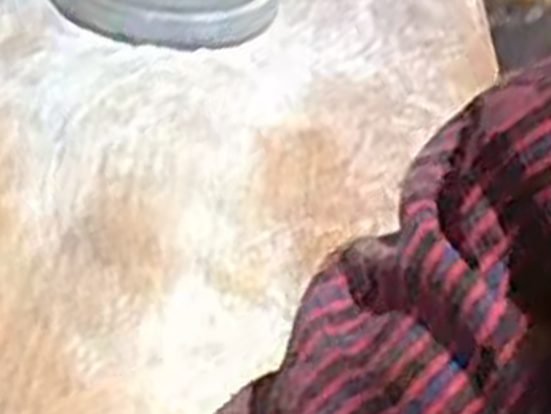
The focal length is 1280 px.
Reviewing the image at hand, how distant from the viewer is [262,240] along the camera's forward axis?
0.727 meters

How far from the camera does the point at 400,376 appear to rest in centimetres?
37.9

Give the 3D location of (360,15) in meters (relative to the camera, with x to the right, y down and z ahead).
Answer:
(0.064, -0.144, 0.959)

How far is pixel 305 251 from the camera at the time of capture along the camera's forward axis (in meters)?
0.718

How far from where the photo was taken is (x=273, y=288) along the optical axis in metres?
0.688

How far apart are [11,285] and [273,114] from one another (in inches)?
9.18

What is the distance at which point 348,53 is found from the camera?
91.2 cm

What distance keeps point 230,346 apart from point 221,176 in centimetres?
15.8

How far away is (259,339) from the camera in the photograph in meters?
0.645

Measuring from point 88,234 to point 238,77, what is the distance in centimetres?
20.4

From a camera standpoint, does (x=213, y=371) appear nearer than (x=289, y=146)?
Yes

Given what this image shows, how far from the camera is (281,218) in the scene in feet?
2.446

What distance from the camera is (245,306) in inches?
26.62

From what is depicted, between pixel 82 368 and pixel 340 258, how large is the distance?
25.7 cm

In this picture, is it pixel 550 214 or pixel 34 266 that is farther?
pixel 34 266

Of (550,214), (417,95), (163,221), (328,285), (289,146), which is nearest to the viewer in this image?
(550,214)

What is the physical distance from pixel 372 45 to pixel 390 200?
197 mm

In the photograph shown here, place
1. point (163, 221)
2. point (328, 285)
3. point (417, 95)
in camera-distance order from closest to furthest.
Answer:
point (328, 285) < point (163, 221) < point (417, 95)

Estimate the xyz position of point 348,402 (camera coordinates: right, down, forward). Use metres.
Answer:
(0.021, 0.055, 0.365)

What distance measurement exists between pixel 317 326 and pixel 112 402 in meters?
0.241

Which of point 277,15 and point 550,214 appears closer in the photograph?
point 550,214

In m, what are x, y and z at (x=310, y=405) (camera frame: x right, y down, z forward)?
(0.010, 0.056, 0.364)

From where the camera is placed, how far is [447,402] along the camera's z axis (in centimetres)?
37.6
